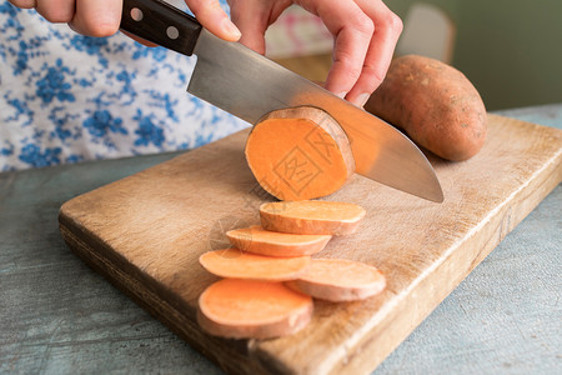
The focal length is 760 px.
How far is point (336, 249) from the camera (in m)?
0.544
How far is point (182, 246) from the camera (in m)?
0.556
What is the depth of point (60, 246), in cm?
62.3
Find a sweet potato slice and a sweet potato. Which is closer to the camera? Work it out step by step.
Sweet potato slice: pixel (252, 309), depth ≈ 45.9 cm
Sweet potato: pixel (432, 106), depth ≈ 66.3 cm
Depths: 45.9 < 66.3
Answer: sweet potato slice
